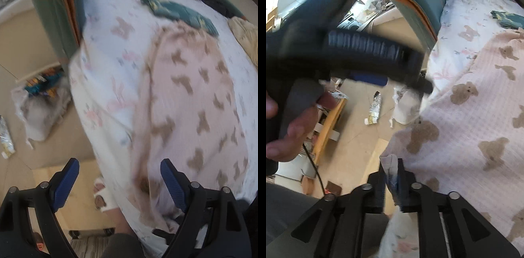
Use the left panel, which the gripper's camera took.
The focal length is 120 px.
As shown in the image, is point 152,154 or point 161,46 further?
point 161,46

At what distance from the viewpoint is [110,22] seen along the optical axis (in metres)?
0.186

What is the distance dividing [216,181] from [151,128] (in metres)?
0.198

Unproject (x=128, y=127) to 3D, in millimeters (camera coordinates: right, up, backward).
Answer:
(-1, 1, -172)

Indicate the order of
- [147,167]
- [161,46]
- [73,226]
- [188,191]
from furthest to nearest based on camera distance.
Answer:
[73,226], [161,46], [147,167], [188,191]

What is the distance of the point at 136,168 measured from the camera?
0.155m

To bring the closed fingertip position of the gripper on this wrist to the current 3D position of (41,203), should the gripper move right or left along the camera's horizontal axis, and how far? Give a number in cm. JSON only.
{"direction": "left", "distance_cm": 3.9}

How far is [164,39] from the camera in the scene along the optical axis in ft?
0.733

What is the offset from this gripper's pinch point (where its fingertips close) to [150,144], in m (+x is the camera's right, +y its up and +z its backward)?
(0.040, 0.011, -0.038)

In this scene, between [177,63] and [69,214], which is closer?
[177,63]

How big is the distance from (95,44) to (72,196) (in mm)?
593

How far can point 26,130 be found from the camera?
503 millimetres

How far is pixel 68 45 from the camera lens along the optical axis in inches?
7.55

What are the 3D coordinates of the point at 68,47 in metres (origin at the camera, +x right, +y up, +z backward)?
(-0.128, 0.177, -0.196)

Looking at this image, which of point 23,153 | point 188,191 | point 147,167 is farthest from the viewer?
point 23,153

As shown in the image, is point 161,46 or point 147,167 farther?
point 161,46

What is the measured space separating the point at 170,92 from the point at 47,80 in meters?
0.543

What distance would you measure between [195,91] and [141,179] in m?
0.201

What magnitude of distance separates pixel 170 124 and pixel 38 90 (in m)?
0.561

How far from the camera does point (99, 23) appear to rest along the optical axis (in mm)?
177

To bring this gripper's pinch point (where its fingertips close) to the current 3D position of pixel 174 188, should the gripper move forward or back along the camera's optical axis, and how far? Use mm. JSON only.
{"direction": "back", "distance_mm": 51}

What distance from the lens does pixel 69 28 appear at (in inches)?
5.74

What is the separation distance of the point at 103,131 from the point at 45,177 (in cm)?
47.8

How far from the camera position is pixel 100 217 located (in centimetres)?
47.3

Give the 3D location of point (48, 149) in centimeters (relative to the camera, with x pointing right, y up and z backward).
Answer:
(-44.9, -11.8, -56.9)

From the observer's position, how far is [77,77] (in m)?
0.212

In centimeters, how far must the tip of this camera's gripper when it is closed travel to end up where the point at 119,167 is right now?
5.8
